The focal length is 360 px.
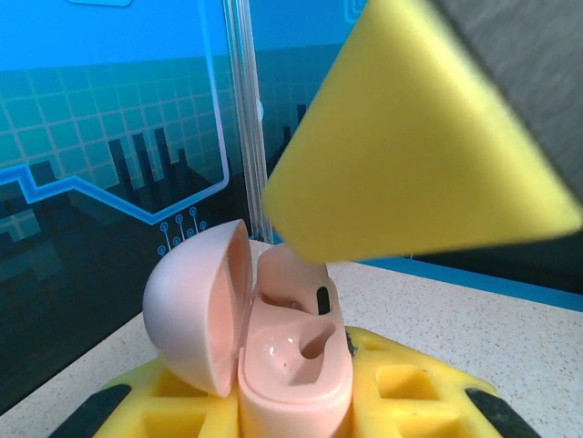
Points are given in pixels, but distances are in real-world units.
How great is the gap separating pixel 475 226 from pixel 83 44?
0.58m

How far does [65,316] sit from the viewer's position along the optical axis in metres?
0.51

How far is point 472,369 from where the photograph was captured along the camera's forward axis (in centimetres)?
46.4

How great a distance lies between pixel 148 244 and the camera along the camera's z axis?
621 mm

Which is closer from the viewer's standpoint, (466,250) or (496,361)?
(496,361)

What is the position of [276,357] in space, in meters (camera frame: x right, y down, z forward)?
(-0.003, 0.025, 0.063)

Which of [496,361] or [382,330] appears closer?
[496,361]

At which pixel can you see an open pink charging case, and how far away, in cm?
[295, 366], 6.2 cm

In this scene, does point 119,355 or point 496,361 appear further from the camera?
point 119,355

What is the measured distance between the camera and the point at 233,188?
0.80 metres

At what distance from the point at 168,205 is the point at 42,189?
0.21 meters

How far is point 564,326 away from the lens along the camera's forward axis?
520mm

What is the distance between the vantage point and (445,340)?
1.686 ft

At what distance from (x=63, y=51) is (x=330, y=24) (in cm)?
42.2

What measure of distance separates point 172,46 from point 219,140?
193 millimetres

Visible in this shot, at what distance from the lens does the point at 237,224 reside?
8.0 centimetres

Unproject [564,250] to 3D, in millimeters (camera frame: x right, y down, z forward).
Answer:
(451, 53, 580)

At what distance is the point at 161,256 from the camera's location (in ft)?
2.13
